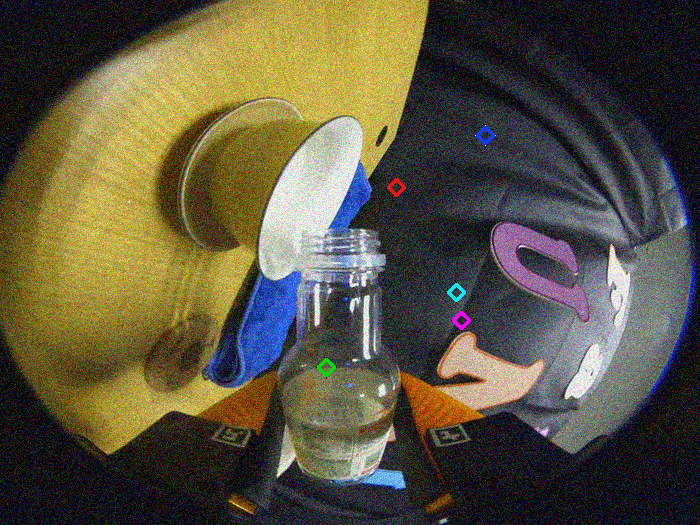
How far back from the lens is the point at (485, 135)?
446 mm
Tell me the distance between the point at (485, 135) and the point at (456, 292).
466 mm
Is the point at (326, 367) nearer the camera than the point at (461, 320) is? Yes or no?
Yes
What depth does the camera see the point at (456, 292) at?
451 mm
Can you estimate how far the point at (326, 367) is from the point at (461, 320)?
427 mm
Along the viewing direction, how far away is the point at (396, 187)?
479 mm
